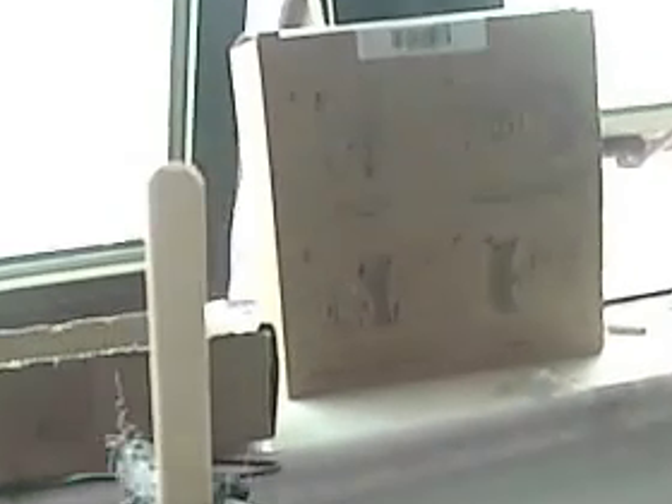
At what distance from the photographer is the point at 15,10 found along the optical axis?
79.5 cm

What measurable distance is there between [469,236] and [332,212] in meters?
0.08

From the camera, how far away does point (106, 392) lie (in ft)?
1.45

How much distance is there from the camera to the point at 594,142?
603 millimetres

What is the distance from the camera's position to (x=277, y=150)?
1.810ft

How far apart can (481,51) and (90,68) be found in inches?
14.57

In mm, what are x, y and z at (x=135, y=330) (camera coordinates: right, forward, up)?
(-107, 570, -41)

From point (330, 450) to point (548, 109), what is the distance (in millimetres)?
219

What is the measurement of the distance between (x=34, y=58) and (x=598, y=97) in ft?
1.39

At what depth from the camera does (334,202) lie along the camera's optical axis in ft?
1.84

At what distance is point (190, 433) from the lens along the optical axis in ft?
0.44

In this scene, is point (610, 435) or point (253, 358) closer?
point (253, 358)

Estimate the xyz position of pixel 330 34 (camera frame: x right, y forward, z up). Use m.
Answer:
(-0.004, 0.553, 0.107)

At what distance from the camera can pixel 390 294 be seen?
57.6cm

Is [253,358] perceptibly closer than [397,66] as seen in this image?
Yes

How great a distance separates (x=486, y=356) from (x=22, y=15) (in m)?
0.44

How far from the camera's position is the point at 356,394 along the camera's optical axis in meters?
0.57

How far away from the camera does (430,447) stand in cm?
53.5

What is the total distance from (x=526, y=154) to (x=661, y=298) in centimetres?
21.4

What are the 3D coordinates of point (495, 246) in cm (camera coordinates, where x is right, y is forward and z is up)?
(8.4, 59.4, 0.3)
